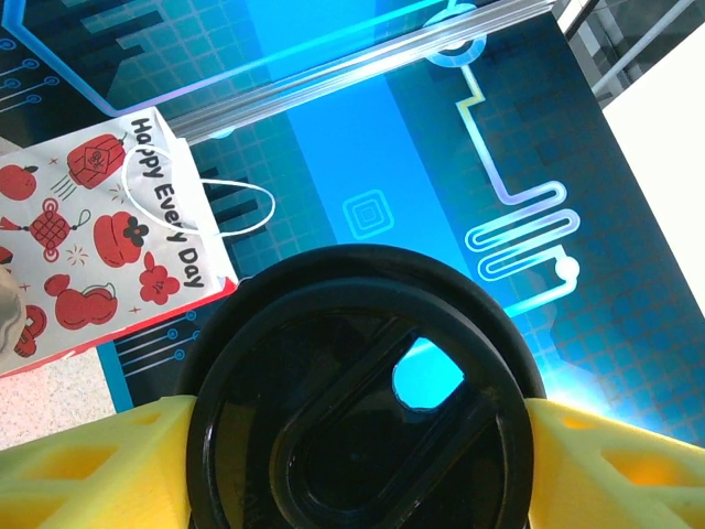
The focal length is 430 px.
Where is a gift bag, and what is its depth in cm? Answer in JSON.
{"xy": [101, 270], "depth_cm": 43.4}
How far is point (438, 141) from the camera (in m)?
0.758
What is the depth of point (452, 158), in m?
0.754
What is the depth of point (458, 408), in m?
0.085
